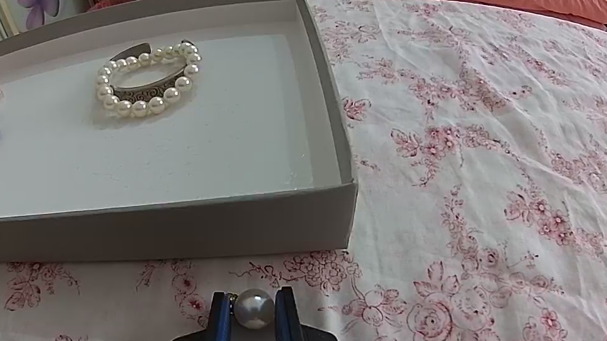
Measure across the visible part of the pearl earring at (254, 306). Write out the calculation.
Real span ≈ 1.3 cm
Opposite edges: (254, 288), (254, 329)
Span in the image = 329 - 288 = 41 px
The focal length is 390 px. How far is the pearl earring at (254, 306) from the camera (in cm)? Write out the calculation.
Depth = focal length × real span / span in the image = 390 × 1.3 / 41 = 12.4 cm
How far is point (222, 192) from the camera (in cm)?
16.4
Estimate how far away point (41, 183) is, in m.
0.18
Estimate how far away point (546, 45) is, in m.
0.24
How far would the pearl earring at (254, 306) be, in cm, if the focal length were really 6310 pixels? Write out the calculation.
Depth = focal length × real span / span in the image = 6310 × 1.3 / 41 = 200.1 cm
